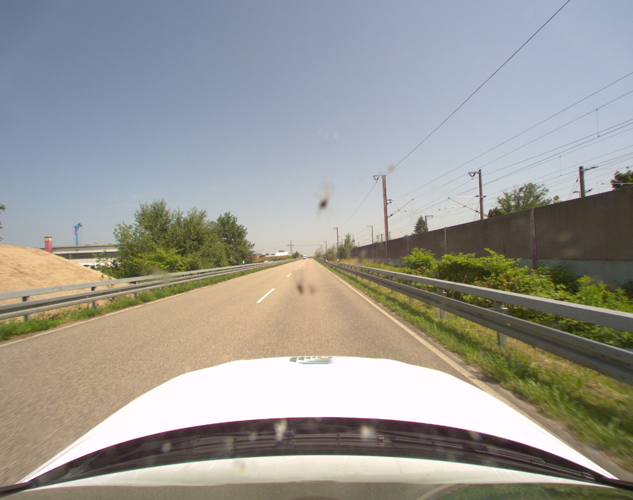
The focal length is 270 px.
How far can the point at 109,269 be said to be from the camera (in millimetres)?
17998

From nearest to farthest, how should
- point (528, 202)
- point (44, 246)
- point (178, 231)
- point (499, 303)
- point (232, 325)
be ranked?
1. point (499, 303)
2. point (232, 325)
3. point (178, 231)
4. point (44, 246)
5. point (528, 202)

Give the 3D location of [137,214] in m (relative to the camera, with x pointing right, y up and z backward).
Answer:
(-14.22, 2.78, -20.69)

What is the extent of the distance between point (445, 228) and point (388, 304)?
14.1 meters

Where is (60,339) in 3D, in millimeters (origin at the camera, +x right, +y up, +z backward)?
(-5092, -1751, -5073)

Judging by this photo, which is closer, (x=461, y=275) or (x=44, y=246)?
(x=461, y=275)

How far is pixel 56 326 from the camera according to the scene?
6070 millimetres

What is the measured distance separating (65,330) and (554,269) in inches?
614

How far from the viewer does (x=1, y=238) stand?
117ft

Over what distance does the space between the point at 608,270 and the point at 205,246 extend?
2407 cm

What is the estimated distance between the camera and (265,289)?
42.6ft

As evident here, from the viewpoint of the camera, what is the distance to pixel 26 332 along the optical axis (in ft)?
17.8

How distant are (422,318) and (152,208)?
73.9ft

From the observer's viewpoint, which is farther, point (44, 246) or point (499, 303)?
point (44, 246)

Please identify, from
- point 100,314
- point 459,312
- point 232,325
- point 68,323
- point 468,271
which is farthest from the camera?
point 468,271

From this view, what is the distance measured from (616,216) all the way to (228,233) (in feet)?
114

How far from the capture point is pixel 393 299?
8.56 metres

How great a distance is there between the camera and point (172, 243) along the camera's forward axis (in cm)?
2026

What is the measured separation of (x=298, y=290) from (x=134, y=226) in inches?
545

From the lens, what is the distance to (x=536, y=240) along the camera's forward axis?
470 inches

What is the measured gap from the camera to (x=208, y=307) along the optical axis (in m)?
8.27

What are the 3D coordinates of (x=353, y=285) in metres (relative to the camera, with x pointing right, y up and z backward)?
(1.88, -1.84, -13.96)

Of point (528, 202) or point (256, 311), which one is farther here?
point (528, 202)
